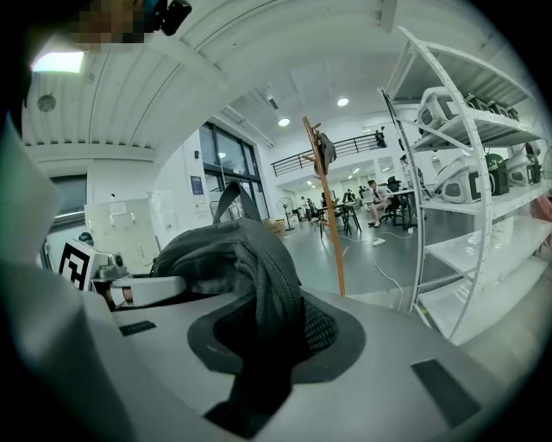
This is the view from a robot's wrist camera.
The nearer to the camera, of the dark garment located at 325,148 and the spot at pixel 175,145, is the dark garment located at 325,148.
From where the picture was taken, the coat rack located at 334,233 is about 0.73 metres away.
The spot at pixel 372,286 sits 1.04 metres from the camera.
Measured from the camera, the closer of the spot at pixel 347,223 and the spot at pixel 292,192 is the spot at pixel 347,223.
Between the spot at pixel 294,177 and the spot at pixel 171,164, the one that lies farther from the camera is the spot at pixel 294,177.
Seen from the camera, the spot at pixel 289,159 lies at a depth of 6.14 metres.
